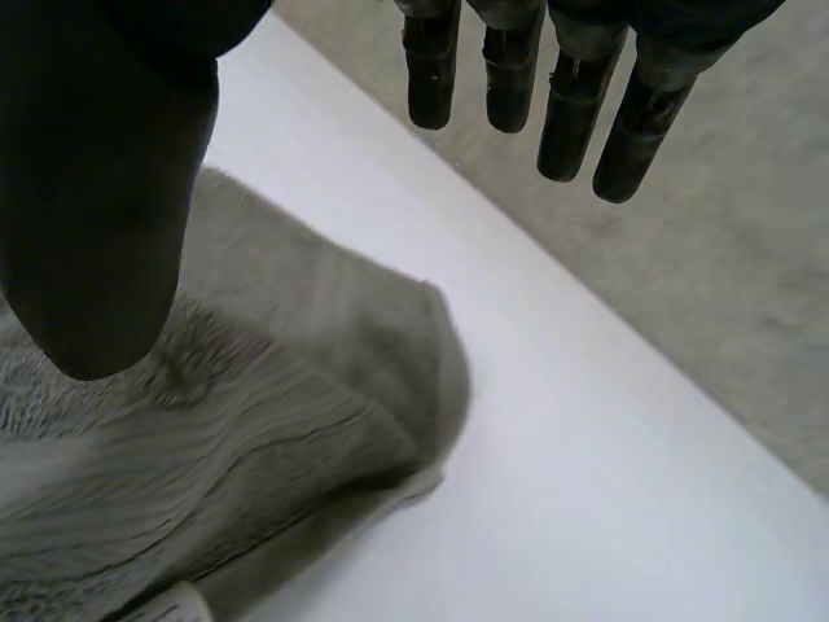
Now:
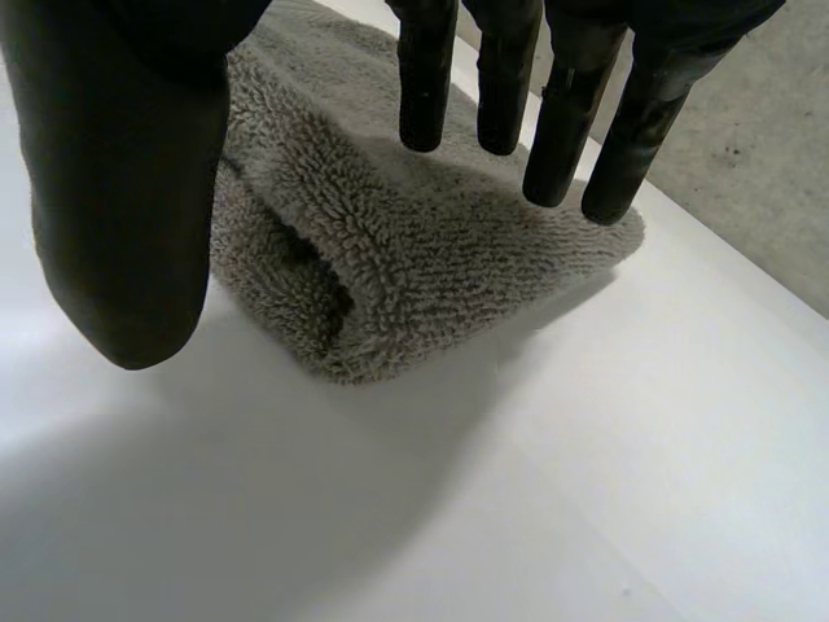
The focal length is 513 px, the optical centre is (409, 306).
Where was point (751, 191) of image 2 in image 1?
[623, 259]
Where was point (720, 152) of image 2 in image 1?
[597, 222]
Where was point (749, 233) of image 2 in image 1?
[622, 297]
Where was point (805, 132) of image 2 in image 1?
[664, 212]
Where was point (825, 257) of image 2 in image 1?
[683, 322]
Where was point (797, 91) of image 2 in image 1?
[657, 175]
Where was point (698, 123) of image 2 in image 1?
[578, 195]
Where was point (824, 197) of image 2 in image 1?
[681, 270]
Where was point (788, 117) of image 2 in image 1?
[651, 197]
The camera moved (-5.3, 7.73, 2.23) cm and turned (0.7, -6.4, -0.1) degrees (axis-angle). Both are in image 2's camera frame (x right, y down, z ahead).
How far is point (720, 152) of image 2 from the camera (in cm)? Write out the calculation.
Match in image 1: (597, 222)
Lens distortion: small
Corrected for the turn = (597, 222) rotated by (-0.7, 6.4, 0.1) degrees = (665, 225)
Shift in y = 225 - 152 = 73 px
Pixels from centre = 225 - 306 = -81 px
Depth = (focal length * move down - pixels from centre * move ahead) / shift = (513 * 7.73 - (-81) * 2.23) / 73 = (3965.49 - (-180.63)) / 73 = 4146.12 / 73 = 56.8 cm
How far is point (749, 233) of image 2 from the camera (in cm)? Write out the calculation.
Match in image 1: (622, 297)
Lens distortion: small
Corrected for the turn = (622, 297) rotated by (-0.7, 6.4, 0.1) degrees = (693, 303)
Shift in y = 303 - 233 = 70 px
Pixels from centre = 303 - 306 = -3 px
Depth = (focal length * move down - pixels from centre * move ahead) / shift = (513 * 7.73 - (-3) * 2.23) / 70 = (3965.49 - (-6.69)) / 70 = 3972.18 / 70 = 56.7 cm
